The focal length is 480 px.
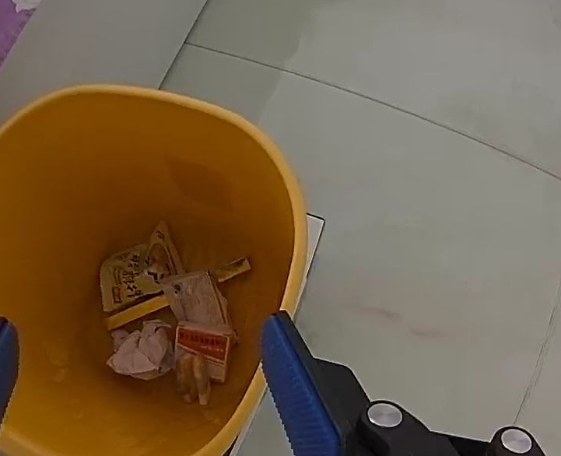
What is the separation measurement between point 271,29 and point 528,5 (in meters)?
0.480

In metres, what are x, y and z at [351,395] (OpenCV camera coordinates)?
(0.016, 0.035, 0.096)

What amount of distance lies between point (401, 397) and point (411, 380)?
0.023m

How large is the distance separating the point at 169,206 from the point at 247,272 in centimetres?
9.5

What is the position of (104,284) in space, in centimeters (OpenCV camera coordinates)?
(-16.4, 5.5, 42.8)

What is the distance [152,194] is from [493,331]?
18.29 inches

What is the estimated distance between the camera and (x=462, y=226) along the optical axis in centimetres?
61.7

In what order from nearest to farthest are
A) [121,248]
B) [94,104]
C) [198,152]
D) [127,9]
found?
[94,104], [198,152], [121,248], [127,9]

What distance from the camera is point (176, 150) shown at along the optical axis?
1.042ft

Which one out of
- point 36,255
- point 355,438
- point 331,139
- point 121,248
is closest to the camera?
point 355,438

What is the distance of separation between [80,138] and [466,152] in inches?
20.96

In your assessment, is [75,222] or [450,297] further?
[450,297]

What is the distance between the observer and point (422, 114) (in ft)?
2.174

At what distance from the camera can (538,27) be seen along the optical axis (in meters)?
0.699

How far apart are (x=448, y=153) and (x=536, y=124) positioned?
0.169 meters

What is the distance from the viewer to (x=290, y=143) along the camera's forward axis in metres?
0.658

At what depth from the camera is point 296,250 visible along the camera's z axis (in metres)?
0.228

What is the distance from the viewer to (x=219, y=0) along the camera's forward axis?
2.401ft

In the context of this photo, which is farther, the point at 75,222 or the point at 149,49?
the point at 149,49

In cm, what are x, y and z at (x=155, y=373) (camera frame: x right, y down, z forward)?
(-10.5, 13.0, 39.8)

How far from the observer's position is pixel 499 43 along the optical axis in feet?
2.267

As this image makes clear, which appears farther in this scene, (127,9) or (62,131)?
(127,9)

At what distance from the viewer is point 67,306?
39.9 centimetres
